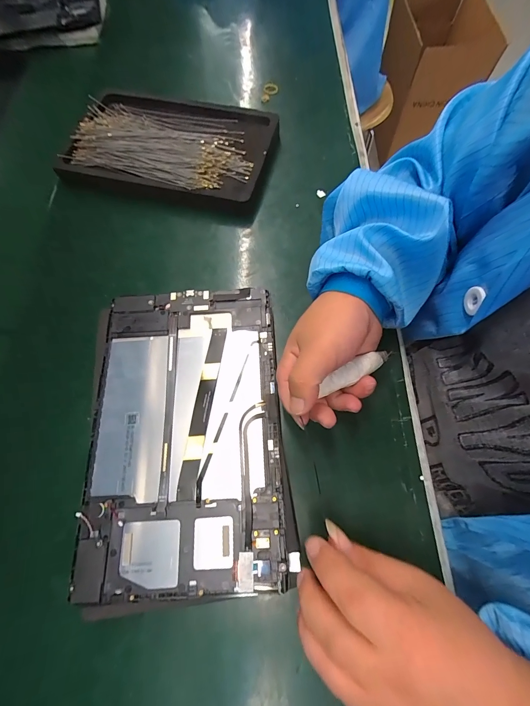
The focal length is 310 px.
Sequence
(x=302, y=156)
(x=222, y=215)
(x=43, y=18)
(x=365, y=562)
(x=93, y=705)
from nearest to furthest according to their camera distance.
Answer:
(x=365, y=562) → (x=93, y=705) → (x=222, y=215) → (x=302, y=156) → (x=43, y=18)

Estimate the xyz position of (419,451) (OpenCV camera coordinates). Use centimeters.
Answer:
(13.3, 8.5, 26.5)

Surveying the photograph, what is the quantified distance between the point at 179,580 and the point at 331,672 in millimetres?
109

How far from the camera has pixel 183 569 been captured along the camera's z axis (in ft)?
0.712

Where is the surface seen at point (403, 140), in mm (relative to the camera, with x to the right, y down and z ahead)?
(528, -807, 1186)

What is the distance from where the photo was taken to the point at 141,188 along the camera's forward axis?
0.368 meters

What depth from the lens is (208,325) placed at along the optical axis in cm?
28.7

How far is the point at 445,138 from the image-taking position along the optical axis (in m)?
0.231

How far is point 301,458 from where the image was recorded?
270 millimetres

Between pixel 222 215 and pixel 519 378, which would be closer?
pixel 519 378

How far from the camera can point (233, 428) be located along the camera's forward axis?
0.251 meters

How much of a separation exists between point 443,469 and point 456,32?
1.480 meters

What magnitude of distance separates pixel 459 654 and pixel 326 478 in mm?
129

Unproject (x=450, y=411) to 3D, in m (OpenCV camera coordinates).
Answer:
(0.145, 0.046, 0.243)

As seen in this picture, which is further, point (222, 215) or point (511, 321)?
point (222, 215)

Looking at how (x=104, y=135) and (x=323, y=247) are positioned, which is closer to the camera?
(x=323, y=247)

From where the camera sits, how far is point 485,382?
0.236 metres

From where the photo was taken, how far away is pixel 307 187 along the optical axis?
38.2 centimetres

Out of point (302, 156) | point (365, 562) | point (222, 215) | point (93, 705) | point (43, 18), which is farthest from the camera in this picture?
point (43, 18)

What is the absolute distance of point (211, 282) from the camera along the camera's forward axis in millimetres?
342

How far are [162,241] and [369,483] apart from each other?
0.326 metres

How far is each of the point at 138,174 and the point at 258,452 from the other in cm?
34.8

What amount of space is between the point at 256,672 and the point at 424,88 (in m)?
1.497
